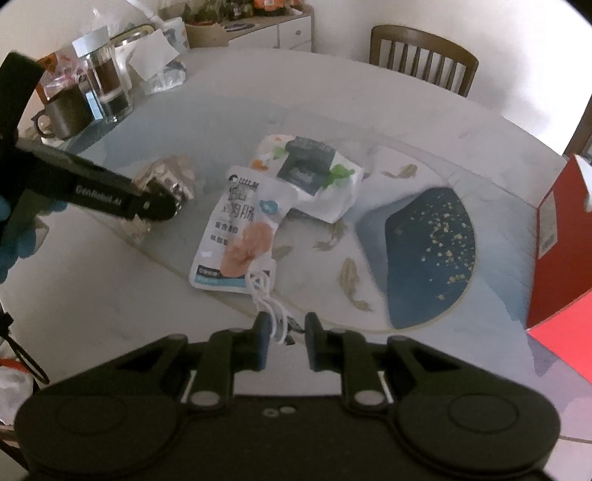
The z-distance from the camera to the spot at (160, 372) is 62 mm.
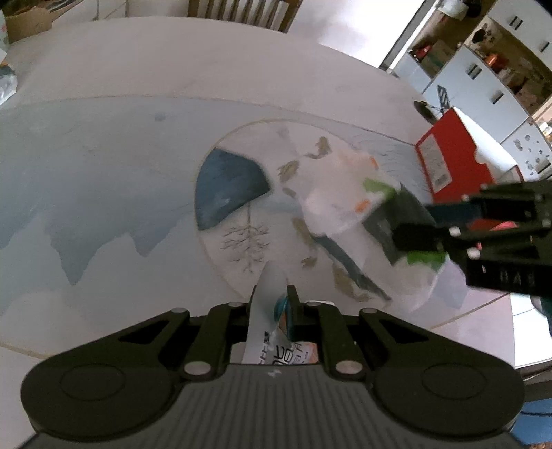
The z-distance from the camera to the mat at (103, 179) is 201 mm.
